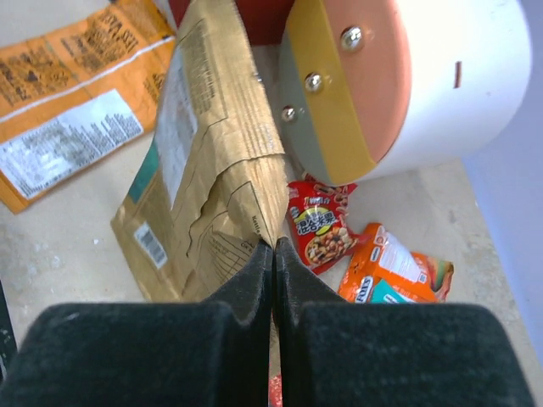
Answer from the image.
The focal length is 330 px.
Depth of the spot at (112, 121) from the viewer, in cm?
about 39.5 cm

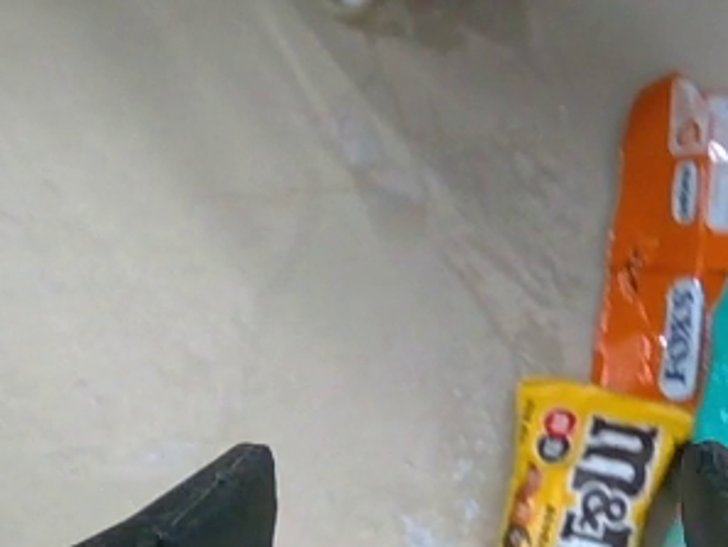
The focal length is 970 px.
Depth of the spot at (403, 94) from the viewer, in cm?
about 37.7 cm

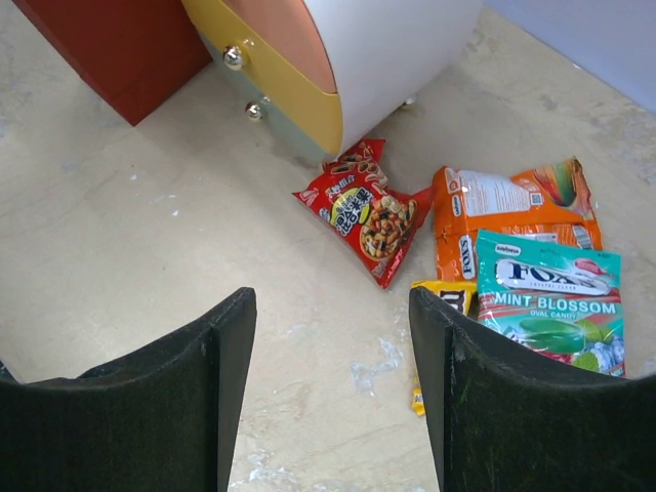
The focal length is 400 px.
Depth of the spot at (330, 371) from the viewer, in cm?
about 39.8 cm

